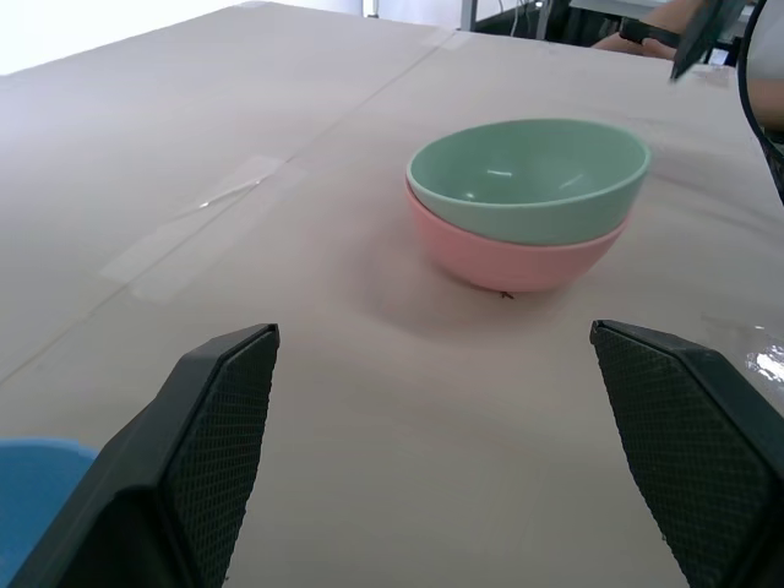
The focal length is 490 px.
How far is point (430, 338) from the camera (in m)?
0.264
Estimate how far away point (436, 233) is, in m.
0.260
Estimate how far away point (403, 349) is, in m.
0.258
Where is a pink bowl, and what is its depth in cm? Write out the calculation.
Position in the image: (515, 260)
Endpoints: (416, 229), (599, 257)
Apparent span = sqrt((599 - 416)^2 + (257 - 229)^2) = 185 px
Physical span: about 10.0 cm
Depth = focal length * physical span / apparent span = 490 * 10.0 / 185 = 26.5 cm
